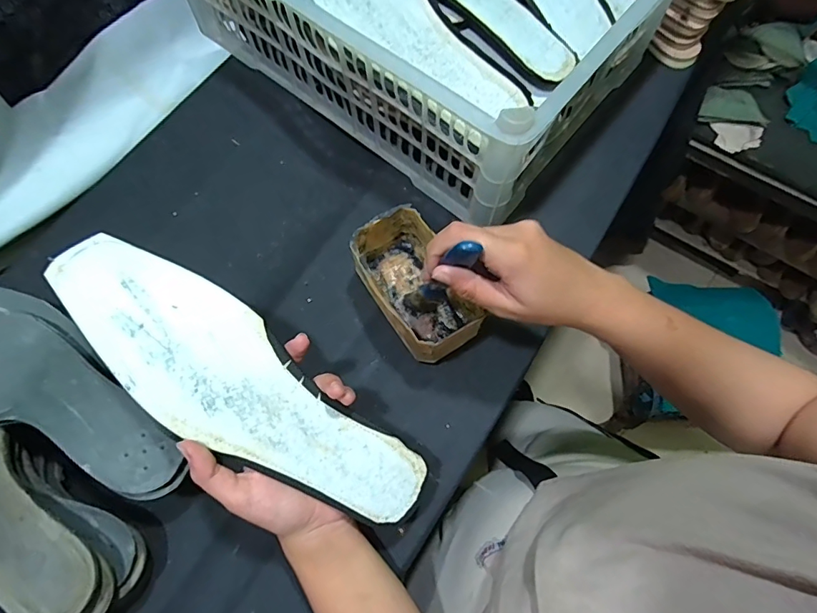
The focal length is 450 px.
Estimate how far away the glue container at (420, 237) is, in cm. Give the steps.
Edge pixels: (373, 218), (456, 350)
Actual span ≈ 13.9 cm
Apparent span = √((456 - 373)² + (350 - 218)²) = 156 px
Distance from the camera = focal length × actual span / apparent span = 450 × 13.9 / 156 = 40.1 cm
